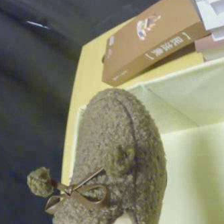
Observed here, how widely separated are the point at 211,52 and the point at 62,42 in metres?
0.687

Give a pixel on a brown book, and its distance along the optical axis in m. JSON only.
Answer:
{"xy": [150, 36], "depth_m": 0.420}

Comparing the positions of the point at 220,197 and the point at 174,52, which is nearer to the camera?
the point at 220,197

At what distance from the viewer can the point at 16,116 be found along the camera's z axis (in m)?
0.672

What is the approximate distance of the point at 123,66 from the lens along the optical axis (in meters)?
0.465

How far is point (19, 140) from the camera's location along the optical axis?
25.69 inches

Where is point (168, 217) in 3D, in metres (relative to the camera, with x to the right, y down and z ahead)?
(0.080, 0.176, 0.278)

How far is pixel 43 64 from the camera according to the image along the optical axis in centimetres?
79.4

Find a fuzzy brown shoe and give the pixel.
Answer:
(116, 167)

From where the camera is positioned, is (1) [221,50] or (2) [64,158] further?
(2) [64,158]

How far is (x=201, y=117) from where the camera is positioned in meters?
0.278

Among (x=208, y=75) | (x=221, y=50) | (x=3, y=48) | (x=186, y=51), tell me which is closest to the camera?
(x=208, y=75)

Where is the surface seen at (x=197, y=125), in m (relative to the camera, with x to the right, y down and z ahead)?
(0.124, 0.020, 0.304)

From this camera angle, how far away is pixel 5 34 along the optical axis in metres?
0.693

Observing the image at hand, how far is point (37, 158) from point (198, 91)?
0.597m

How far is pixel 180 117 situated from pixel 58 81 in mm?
628

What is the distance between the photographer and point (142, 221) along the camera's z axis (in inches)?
4.45

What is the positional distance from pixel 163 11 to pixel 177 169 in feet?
1.240

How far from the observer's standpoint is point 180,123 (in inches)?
11.88
